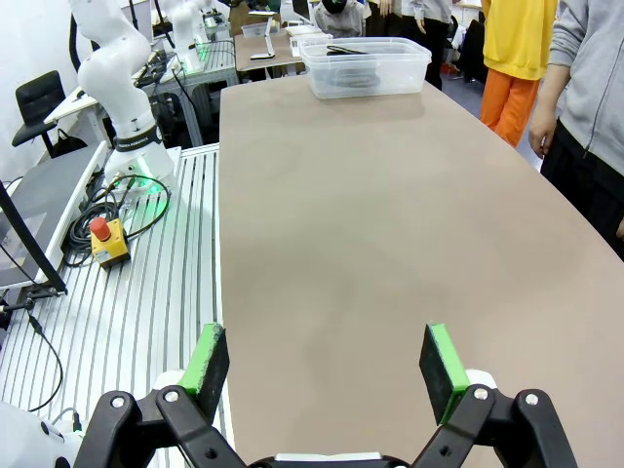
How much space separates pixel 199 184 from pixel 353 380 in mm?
706

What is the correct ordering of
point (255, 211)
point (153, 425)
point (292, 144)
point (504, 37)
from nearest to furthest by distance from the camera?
point (153, 425), point (255, 211), point (292, 144), point (504, 37)

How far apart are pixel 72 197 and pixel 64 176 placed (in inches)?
6.18

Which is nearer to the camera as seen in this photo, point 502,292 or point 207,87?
point 502,292

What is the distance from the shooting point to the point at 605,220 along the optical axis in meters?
0.635

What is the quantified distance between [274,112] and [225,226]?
41.1 cm

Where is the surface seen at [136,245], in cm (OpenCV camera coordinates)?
(-39.8, 0.3, 72.7)

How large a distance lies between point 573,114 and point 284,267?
29.39 inches

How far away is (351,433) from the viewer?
0.299m

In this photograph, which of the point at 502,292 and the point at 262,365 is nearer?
the point at 262,365

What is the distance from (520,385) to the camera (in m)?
0.310

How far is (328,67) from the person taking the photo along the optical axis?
77.0cm

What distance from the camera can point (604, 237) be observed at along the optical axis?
0.660m

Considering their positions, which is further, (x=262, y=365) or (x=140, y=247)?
(x=140, y=247)

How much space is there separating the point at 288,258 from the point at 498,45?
1.653m

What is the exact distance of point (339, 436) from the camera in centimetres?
29.8

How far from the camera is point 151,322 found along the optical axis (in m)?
0.579

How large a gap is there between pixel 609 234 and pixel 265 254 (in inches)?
31.85

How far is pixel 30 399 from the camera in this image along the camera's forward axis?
0.449 meters

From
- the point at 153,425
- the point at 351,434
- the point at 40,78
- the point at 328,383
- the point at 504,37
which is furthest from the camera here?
the point at 40,78

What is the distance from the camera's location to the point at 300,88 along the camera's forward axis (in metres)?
0.923

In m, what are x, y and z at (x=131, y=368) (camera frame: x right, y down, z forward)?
(-0.306, 0.209, 0.512)

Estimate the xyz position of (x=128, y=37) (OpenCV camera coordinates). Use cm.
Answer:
(-42.7, -47.5, 63.4)
